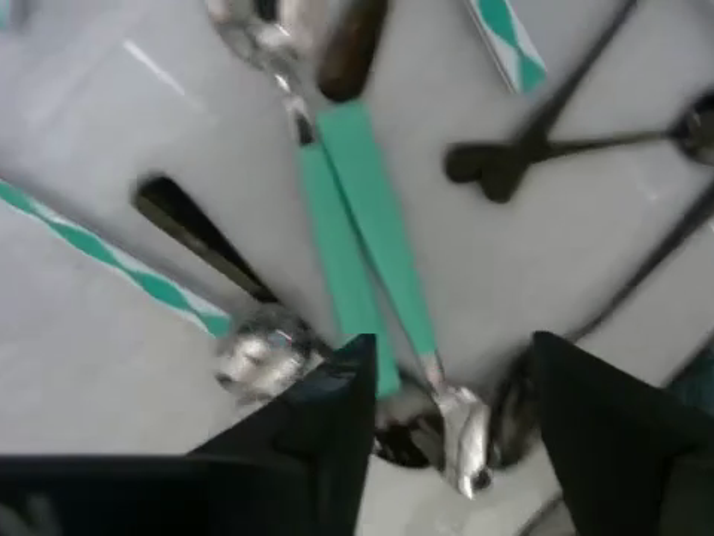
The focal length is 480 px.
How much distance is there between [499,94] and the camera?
195 mm

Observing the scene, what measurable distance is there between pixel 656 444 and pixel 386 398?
0.538 ft

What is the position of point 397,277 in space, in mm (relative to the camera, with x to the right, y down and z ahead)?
(17, 4, 201)

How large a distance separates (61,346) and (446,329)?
159mm

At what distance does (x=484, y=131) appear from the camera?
19.9cm

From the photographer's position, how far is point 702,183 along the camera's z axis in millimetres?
229

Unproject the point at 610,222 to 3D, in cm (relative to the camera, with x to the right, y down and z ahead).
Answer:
(12.5, -2.2, 22.6)

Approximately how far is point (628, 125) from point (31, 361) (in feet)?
0.881

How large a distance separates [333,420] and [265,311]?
0.133m

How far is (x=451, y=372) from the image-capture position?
9.27 inches

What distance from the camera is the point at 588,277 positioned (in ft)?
0.766

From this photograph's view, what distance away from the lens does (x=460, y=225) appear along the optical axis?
211mm

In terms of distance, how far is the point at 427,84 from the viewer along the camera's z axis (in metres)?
0.189

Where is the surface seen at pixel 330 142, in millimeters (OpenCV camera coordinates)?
(-9, -47, 181)

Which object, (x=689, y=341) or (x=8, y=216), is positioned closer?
(x=8, y=216)

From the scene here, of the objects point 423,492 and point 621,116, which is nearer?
point 621,116

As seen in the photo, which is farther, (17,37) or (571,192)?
(571,192)

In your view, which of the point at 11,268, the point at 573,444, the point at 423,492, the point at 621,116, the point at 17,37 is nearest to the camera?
the point at 573,444

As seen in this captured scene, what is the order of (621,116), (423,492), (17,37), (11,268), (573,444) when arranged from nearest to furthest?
(573,444)
(17,37)
(11,268)
(621,116)
(423,492)

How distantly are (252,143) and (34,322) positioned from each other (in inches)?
4.10

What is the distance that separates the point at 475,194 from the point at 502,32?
0.064 meters

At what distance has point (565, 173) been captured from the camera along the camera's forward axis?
21.3 centimetres

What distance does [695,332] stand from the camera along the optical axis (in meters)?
0.260
